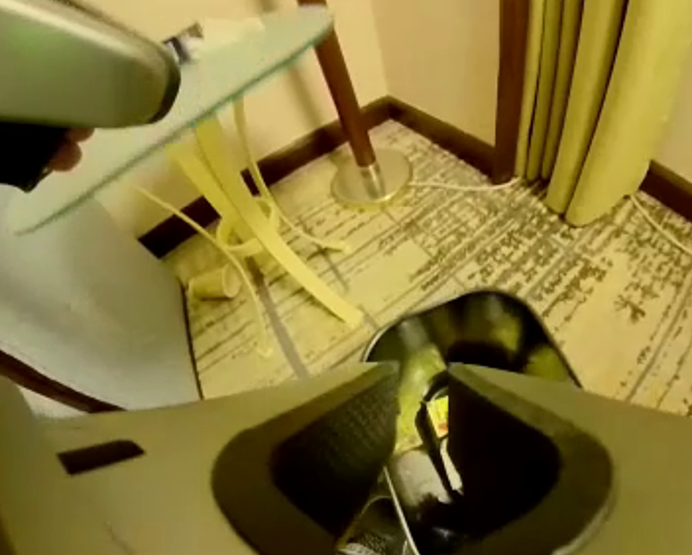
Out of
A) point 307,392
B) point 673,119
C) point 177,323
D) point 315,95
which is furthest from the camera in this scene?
point 315,95

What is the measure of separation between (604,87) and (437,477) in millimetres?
785

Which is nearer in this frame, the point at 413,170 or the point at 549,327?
the point at 549,327

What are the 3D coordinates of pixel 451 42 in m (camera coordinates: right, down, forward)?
(0.251, -0.611, 0.583)

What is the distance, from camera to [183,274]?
3.237ft

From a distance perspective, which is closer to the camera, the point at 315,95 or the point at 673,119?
the point at 673,119

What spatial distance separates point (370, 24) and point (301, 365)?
3.541 ft

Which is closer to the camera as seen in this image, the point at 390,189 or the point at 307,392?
the point at 307,392

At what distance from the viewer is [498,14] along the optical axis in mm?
412

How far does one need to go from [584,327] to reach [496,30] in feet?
2.28

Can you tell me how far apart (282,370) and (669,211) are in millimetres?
1113

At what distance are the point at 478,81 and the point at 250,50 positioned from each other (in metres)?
0.63

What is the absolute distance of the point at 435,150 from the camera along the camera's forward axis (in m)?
0.92

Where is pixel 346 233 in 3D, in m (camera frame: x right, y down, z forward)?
(0.001, -0.126, 0.860)

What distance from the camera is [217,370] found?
2.500 feet

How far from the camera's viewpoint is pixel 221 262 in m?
0.94

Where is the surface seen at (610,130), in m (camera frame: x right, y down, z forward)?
(0.488, -0.259, 0.365)

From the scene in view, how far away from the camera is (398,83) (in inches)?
36.61

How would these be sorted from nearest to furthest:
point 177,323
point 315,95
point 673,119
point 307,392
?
point 307,392, point 673,119, point 177,323, point 315,95

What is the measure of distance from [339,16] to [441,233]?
787 millimetres

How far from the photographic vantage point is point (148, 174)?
0.87 meters

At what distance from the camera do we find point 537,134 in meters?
0.59

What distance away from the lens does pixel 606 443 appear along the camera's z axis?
4.5cm
